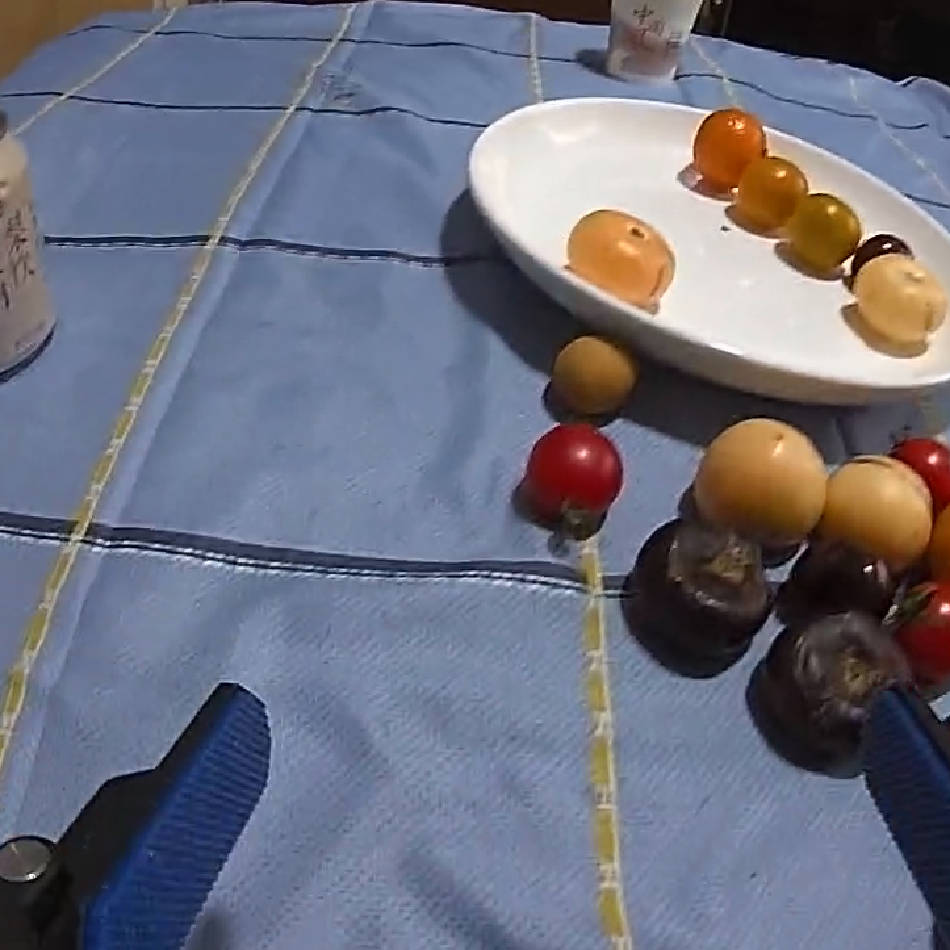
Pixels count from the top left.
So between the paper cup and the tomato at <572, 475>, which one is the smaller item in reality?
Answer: the tomato
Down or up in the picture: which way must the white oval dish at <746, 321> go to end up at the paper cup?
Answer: up
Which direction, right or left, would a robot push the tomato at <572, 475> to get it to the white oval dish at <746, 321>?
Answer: right
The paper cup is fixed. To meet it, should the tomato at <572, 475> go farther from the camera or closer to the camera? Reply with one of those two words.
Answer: farther
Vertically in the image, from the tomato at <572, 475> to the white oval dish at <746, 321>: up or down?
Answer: up
